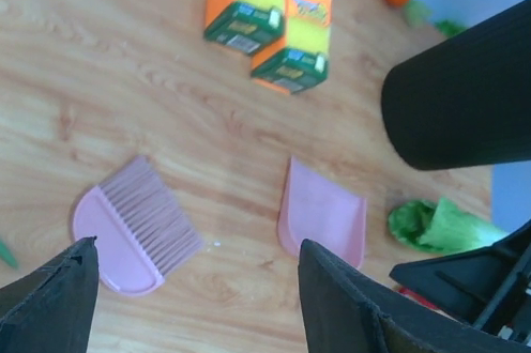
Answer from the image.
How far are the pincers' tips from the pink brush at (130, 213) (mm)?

335 millimeters.

